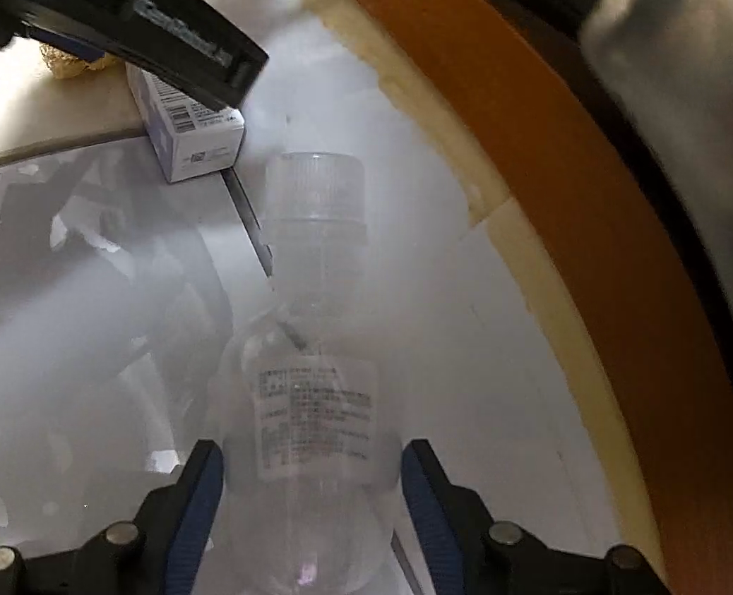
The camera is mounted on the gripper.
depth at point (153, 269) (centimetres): 17.6
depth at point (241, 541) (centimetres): 10.9
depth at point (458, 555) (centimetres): 7.3
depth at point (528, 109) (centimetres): 8.6
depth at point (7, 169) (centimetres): 15.6
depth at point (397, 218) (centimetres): 13.3
